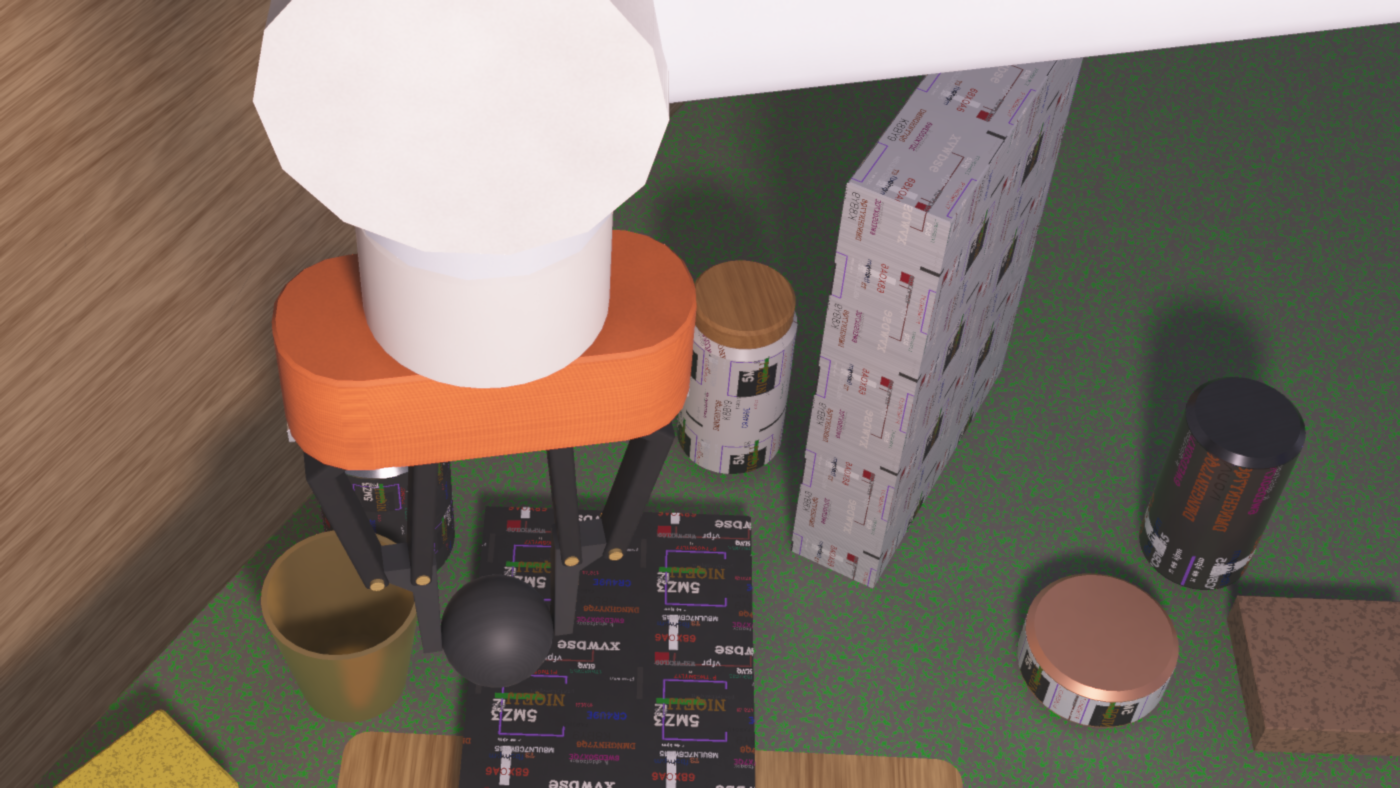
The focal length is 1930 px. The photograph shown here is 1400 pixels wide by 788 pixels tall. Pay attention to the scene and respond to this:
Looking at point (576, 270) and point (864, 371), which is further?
point (864, 371)

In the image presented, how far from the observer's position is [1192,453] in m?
1.064

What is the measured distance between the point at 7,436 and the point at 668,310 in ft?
2.287

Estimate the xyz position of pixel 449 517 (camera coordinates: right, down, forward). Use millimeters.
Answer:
(-142, 70, 1096)

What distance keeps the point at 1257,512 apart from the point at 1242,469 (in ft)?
0.144

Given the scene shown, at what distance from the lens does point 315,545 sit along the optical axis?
1029mm

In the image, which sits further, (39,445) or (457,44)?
(39,445)

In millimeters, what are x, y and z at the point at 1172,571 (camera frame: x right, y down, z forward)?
(276, 104, 1128)

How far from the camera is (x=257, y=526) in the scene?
1448 millimetres

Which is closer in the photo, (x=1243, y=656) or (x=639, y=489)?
(x=639, y=489)

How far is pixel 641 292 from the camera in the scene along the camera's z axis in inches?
22.20

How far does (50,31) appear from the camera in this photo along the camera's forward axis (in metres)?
1.015

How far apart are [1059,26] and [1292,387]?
863mm

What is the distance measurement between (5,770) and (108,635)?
0.109 metres

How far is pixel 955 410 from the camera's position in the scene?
1.136m

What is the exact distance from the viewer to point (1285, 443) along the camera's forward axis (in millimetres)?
1053

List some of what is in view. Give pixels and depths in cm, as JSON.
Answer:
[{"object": "jar", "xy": [738, 367], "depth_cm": 109.3}, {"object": "box", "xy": [924, 300], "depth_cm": 94.3}]

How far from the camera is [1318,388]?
4.091 feet
